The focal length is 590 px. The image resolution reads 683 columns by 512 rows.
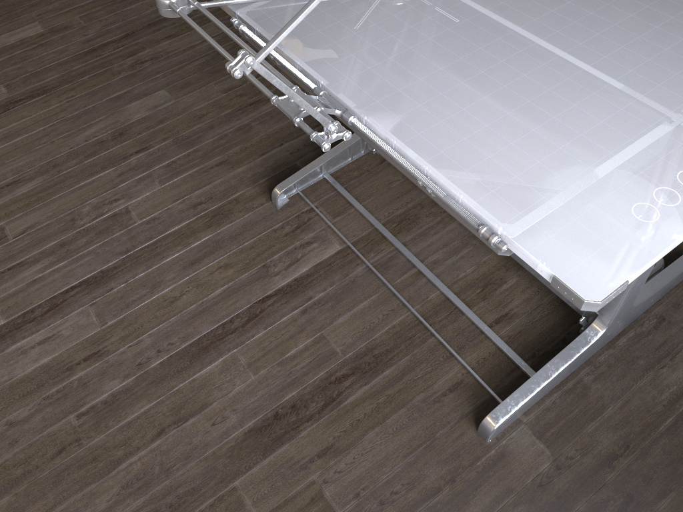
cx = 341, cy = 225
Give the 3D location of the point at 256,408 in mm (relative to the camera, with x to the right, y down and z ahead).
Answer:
(-233, 503, 1622)

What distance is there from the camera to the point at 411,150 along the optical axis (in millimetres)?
1089

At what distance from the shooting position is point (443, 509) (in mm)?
1421

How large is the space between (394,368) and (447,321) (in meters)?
0.22

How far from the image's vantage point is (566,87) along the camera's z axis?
3.87 feet

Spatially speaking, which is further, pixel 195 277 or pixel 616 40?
pixel 195 277

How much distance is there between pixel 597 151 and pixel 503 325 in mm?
789

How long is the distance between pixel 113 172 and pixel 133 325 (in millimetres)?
723

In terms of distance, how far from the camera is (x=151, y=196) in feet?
7.13

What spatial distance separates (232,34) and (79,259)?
3.61ft

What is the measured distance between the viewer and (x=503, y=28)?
1327mm

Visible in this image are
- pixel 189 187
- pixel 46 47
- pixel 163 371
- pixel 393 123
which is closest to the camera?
pixel 393 123

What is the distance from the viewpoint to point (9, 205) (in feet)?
7.23

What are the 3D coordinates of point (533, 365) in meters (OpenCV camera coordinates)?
(0.53, 0.39, 1.63)

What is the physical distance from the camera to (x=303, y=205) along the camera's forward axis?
2.09 metres

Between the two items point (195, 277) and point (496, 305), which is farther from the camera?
point (195, 277)

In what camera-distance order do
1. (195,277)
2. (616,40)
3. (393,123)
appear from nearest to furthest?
(393,123) → (616,40) → (195,277)

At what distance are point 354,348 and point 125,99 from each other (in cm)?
158

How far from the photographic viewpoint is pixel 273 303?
6.02 feet

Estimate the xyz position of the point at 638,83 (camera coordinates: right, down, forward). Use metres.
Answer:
(0.59, -0.28, 1.17)

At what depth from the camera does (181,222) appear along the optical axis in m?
2.08

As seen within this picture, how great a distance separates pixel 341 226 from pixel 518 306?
0.63 m

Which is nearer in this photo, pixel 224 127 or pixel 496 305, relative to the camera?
pixel 496 305
